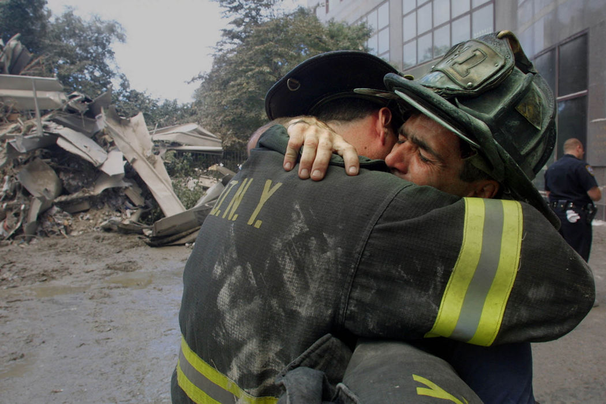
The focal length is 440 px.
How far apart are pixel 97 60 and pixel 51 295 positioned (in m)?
25.6

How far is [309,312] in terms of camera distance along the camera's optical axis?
922 millimetres

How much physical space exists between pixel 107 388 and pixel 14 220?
23.9 ft

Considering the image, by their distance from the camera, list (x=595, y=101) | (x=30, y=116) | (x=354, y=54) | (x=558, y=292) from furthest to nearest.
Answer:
(x=30, y=116), (x=595, y=101), (x=354, y=54), (x=558, y=292)

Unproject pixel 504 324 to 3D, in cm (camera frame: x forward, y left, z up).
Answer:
(84, -39, -23)

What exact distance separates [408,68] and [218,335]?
2029cm

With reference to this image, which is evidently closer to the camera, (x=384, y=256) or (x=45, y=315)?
(x=384, y=256)

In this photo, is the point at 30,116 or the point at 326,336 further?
the point at 30,116

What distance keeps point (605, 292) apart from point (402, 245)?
5.04 metres

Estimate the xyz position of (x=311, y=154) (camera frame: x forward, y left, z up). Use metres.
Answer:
(1.11, -0.02, 0.12)

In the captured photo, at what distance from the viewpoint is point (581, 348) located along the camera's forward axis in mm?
3518

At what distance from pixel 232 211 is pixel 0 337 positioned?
418cm

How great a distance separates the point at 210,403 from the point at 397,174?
0.83 metres

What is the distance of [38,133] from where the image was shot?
9531 millimetres

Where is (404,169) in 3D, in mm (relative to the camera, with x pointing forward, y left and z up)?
(1324, -306, 99)

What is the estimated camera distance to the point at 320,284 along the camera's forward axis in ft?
3.01

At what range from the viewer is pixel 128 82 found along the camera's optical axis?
2700 centimetres

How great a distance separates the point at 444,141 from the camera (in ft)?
4.13

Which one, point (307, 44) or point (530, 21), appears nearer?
point (530, 21)

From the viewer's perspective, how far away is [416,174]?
1301mm

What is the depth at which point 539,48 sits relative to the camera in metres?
10.7

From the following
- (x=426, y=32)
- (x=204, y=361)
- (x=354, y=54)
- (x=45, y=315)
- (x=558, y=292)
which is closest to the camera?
(x=558, y=292)

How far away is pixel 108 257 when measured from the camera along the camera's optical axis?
7.51 metres
